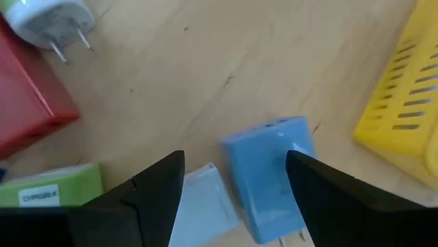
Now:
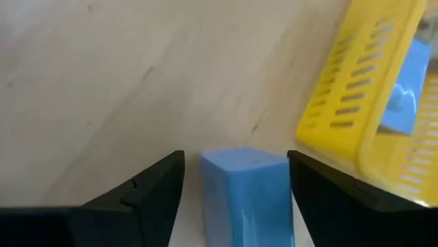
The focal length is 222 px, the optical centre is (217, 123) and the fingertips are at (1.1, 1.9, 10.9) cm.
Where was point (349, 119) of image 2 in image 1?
[414, 122]
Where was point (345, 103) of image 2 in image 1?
[409, 107]
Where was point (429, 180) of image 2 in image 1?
out of view
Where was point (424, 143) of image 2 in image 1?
out of view
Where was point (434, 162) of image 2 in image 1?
out of view
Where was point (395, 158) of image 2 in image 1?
out of view
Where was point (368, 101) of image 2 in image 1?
[434, 106]
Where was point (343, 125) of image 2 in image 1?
[407, 128]
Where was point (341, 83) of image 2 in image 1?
[404, 89]
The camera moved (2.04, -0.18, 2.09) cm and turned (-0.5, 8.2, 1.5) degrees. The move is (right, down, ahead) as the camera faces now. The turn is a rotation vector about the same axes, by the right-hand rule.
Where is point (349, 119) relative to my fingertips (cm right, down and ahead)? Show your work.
Same point in image 1: (414, 122)
Lens distortion: small, but there's too little parallax to triangulate reliably
Estimated depth ≈ 10.0 cm
Right of the camera = (x − centre x) × depth ÷ focal length = (349 − 217) × 10.0 ÷ 222 = 5.9 cm
Down from the camera = (y − centre y) × depth ÷ focal length = (119 − 123) × 10.0 ÷ 222 = -0.2 cm
Offset = (right, down, depth) − fingertips = (5.9, -0.2, 10.0) − (1.1, 1.9, 10.9) = (4.8, -2.1, -0.9) cm
Would closing now pinch that exact spot? no
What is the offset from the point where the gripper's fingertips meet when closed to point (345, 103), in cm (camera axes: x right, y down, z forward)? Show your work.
Same point in image 1: (409, 107)
Lens distortion: small
With the camera's turn undone = (409, 107) rotated by (0.5, -8.2, -1.5) degrees = (359, 103)
Shift in x = 359 − 345 = 14 px
Pixels from centre = 359 − 217 = 142 px
Depth = (focal length × move right − pixels from centre × move ahead) ÷ shift = (222 × 2.04 − 142 × 2.09) ÷ 14 = (452.88 − 296.78) ÷ 14 = 156.1 ÷ 14 = 11.2 cm
Right of the camera = (x − centre x) × depth ÷ focal length = (345 − 217) × 11.2 ÷ 222 = 6.5 cm
Down from the camera = (y − centre y) × depth ÷ focal length = (103 − 123) × 11.2 ÷ 222 = -1.0 cm
Offset = (right, down, depth) − fingertips = (6.5, -1.0, 11.2) − (1.1, 1.9, 10.9) = (5.4, -2.9, 0.3) cm
Would closing now pinch that exact spot? no
